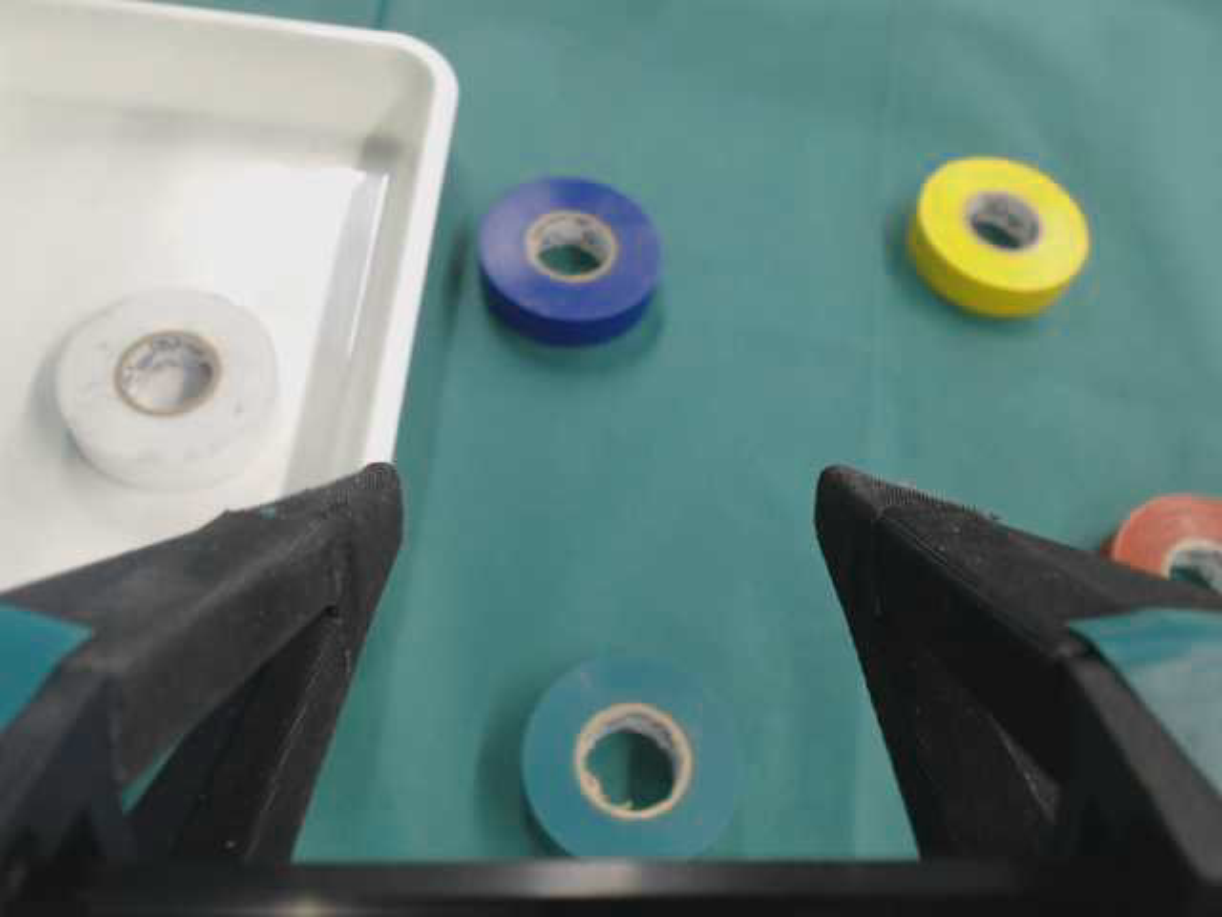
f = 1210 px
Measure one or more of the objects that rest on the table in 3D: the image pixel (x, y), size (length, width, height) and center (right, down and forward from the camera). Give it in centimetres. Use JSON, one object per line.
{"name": "blue tape roll", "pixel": [539, 302], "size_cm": [7.5, 7.1, 1.9], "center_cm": [-1.8, -7.9, 49.5]}
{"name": "yellow tape roll", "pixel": [993, 237], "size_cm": [7.7, 7.3, 1.8], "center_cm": [16.7, -9.6, 53.0]}

